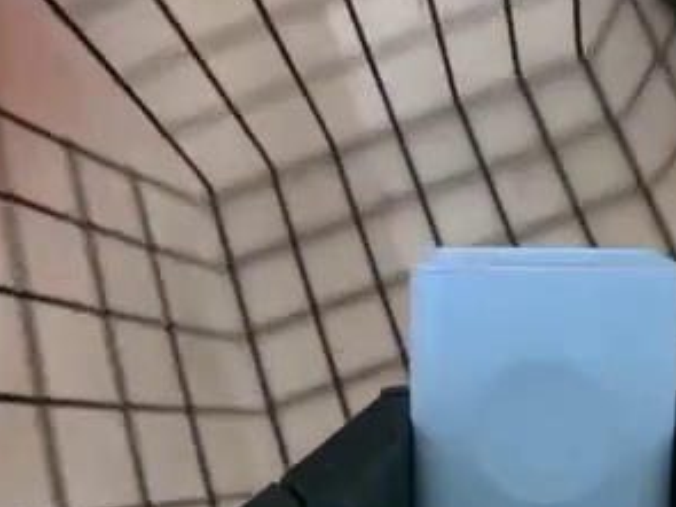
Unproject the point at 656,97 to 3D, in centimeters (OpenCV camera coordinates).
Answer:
(11.6, -5.7, 26.0)

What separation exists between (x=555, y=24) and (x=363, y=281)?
122mm

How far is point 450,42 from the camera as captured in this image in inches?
11.37

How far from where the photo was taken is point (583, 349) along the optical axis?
9.0 cm

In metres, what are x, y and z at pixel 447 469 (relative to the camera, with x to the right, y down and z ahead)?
(0.014, 0.028, 0.094)

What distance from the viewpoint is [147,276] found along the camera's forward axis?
0.293m

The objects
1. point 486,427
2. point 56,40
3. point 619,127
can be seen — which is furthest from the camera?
point 56,40

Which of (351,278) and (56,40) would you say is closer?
(351,278)

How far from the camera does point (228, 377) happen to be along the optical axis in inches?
10.72

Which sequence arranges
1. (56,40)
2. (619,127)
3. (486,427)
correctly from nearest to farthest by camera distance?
(486,427)
(619,127)
(56,40)

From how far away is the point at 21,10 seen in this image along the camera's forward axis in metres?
0.347

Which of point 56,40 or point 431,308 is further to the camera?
point 56,40

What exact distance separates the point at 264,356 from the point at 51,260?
0.314 ft

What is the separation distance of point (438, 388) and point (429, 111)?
0.662 feet

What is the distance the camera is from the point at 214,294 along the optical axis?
28.3cm

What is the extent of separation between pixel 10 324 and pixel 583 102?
0.230 metres

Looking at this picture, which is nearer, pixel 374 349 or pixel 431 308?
pixel 431 308

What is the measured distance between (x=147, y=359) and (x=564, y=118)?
17.6cm

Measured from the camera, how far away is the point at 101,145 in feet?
1.035

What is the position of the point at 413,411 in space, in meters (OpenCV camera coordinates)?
(0.010, 0.020, 0.094)

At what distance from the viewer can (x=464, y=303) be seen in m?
0.094

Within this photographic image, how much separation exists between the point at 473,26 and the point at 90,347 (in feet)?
0.617

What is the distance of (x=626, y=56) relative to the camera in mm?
268
